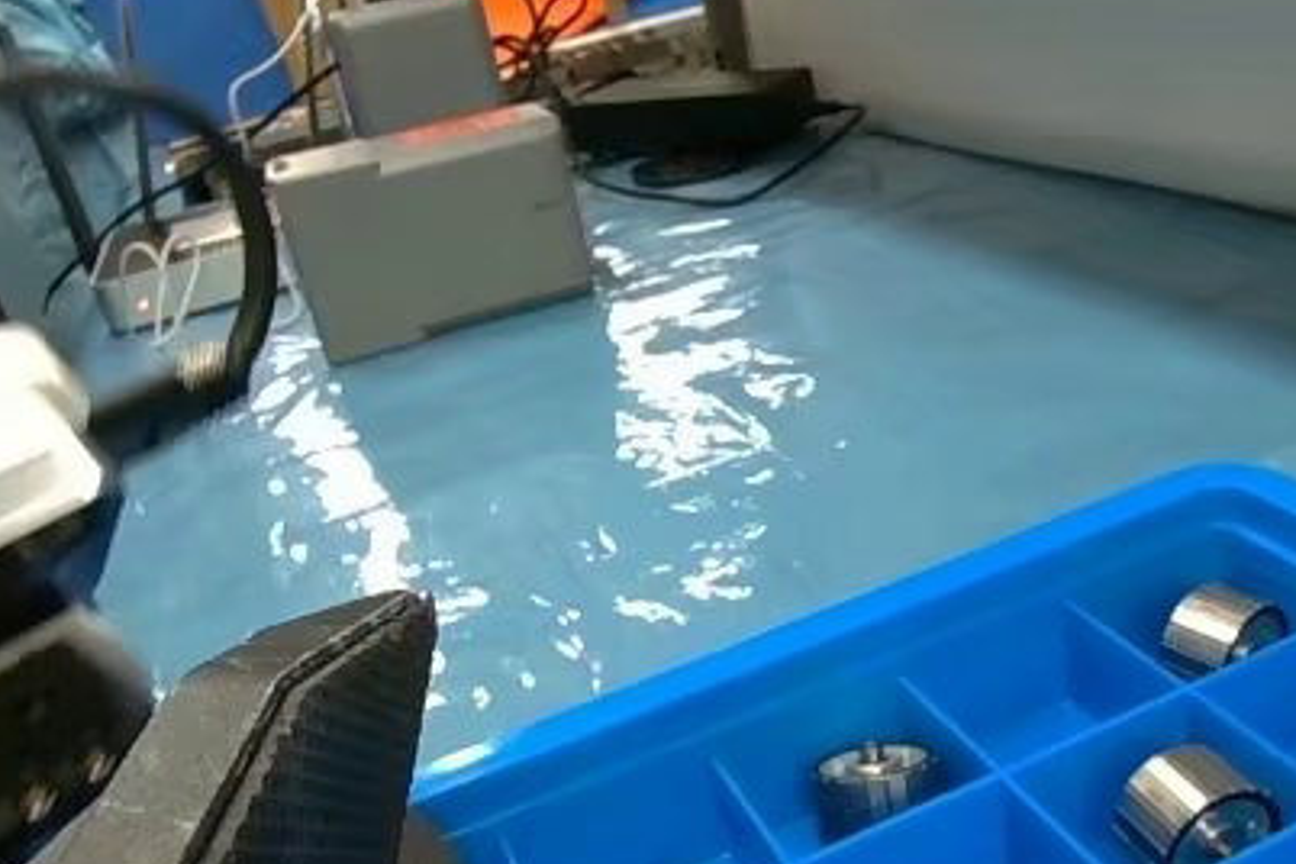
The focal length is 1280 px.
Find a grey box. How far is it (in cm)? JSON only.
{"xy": [414, 59], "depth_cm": 90.2}
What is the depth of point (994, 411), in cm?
55.7
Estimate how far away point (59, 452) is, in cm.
17.5
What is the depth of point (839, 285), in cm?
74.2
